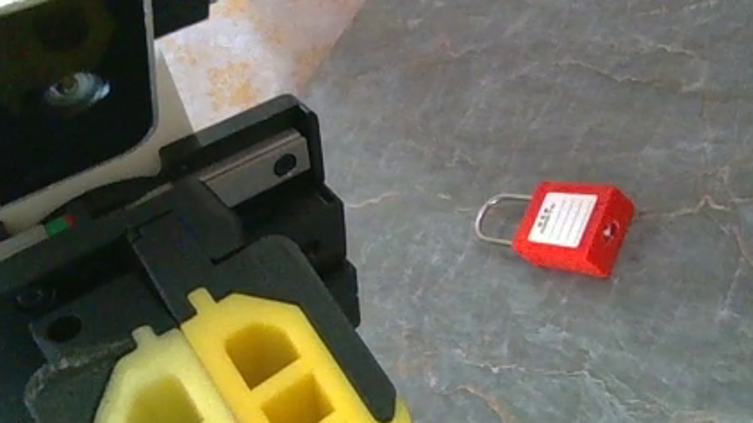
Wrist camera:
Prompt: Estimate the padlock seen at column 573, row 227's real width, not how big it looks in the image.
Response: Roughly 41 mm.

